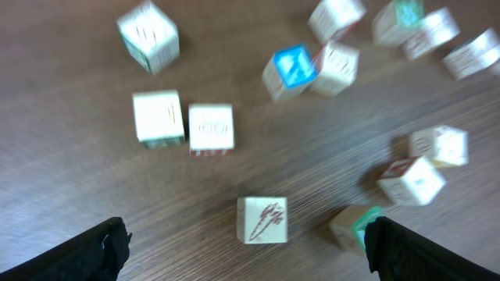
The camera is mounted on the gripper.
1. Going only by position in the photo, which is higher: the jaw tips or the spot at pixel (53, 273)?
the jaw tips
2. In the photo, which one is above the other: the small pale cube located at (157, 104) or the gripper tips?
the small pale cube located at (157, 104)
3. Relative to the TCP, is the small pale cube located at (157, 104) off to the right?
no
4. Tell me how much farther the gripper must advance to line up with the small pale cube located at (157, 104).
9.8 cm
